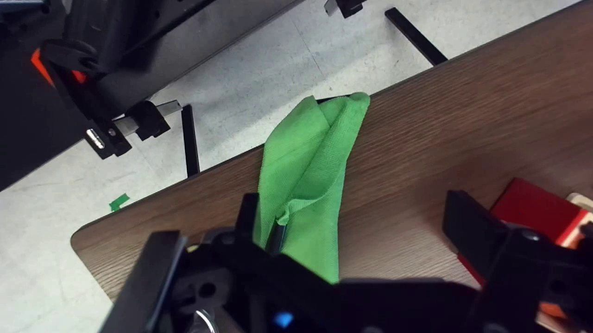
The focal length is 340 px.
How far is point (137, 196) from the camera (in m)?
1.139
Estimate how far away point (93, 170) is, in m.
1.103
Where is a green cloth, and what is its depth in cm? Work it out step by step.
Pixel: (309, 142)
Edge pixels: (260, 172), (342, 187)
Apparent size = √((342 - 260)² + (187 - 172)²) = 83 px
True size ≈ 8.6 cm
Depth = focal length × true size / apparent size = 340 × 8.6 / 83 = 35.2 cm
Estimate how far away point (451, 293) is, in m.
0.095
